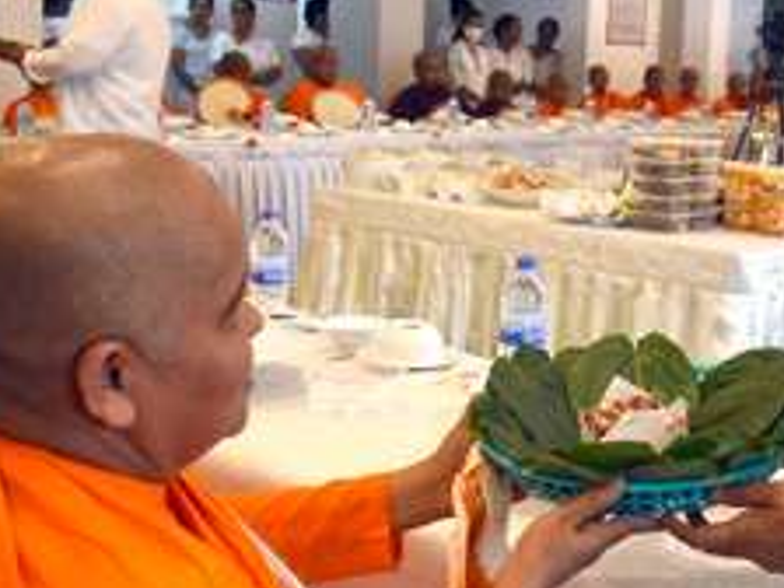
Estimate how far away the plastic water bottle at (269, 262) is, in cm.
352.0
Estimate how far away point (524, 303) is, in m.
3.352
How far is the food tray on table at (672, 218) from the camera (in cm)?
431.2
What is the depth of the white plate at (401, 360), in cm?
246.3
